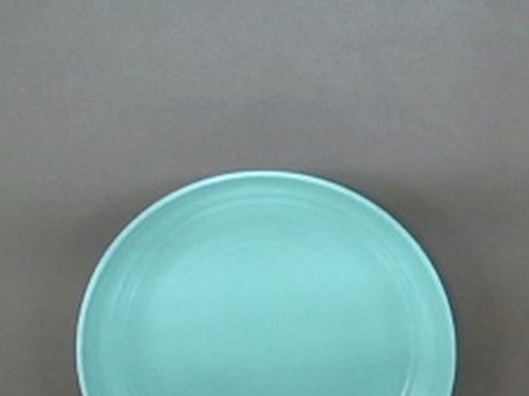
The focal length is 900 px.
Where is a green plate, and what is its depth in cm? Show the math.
Position in the image: (267, 339)
Edges: (77, 352), (453, 352)
Span in the image = 453 - 77 = 376 px
Physical span ≈ 19.7 cm
Depth = focal length · physical span / span in the image = 900 · 19.7 / 376 = 47.2 cm
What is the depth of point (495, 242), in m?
0.48
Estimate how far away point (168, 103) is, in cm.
46.5
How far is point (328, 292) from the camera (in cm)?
48.6
